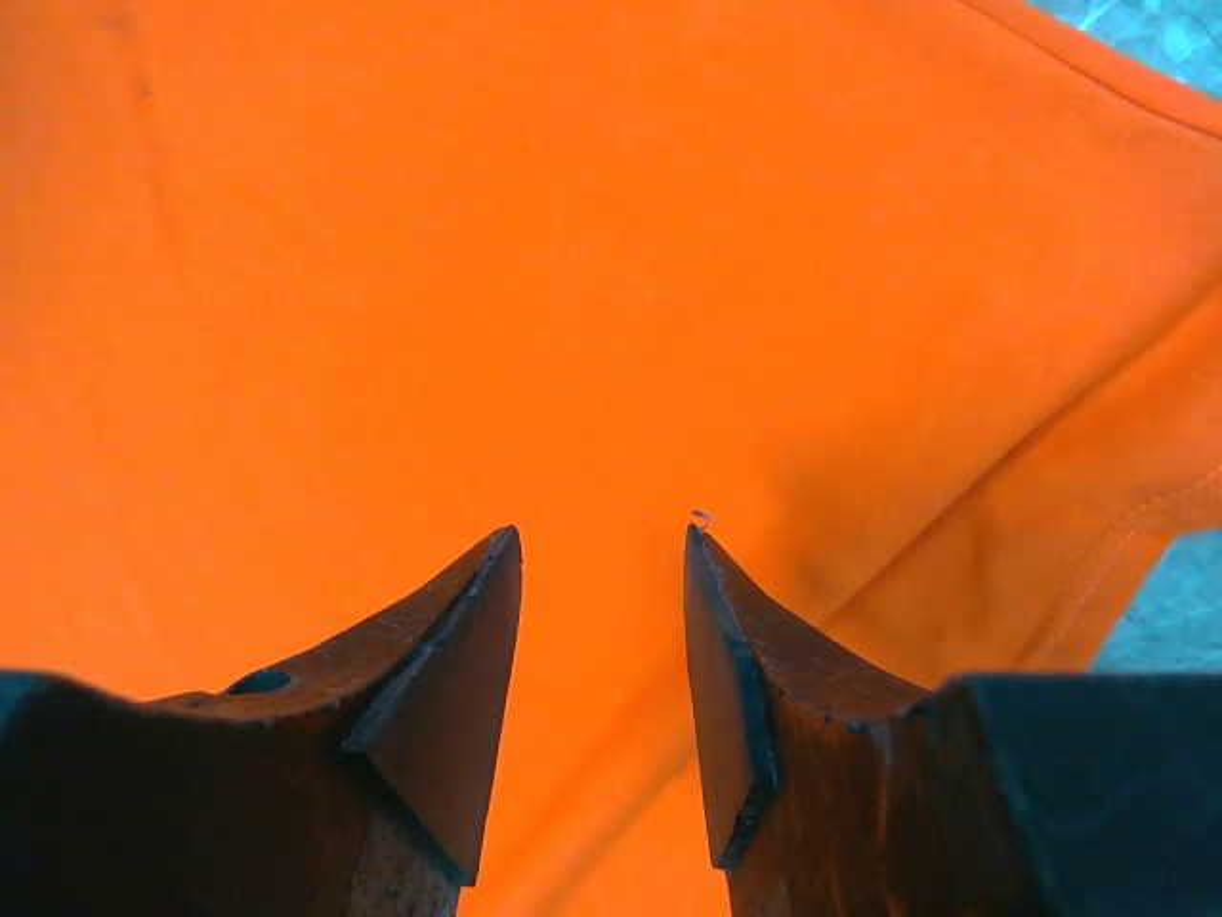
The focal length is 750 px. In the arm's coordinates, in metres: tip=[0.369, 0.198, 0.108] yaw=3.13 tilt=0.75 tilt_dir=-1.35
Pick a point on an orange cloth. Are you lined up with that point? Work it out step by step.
Orange cloth: at (375, 281)
Where the gripper would land if it went straight down: (671, 469)
Offset right in the picture ≈ -0.101 m
Offset up in the picture ≈ 0.060 m
Picture right, in the arm's axes = (cos(yaw), sin(yaw)) = (cos(3.13), sin(3.13)) = (-1.000, 0.012)
Picture up, in the arm's axes = (-sin(yaw), cos(yaw)) = (-0.012, -1.000)
Move = offset right × picture right + offset up × picture up = -0.101 × (-1.000, 0.012) + 0.060 × (-0.012, -1.000) = (0.100, -0.061) m
Target = tip + move = (0.369, 0.198) + (0.100, -0.061) = (0.469, 0.137) m
Length of the move = √(0.100² + (-0.061)²) = 0.117 m
Lined up (within 0.02 m)? 0.117 ≥ 0.02, so no
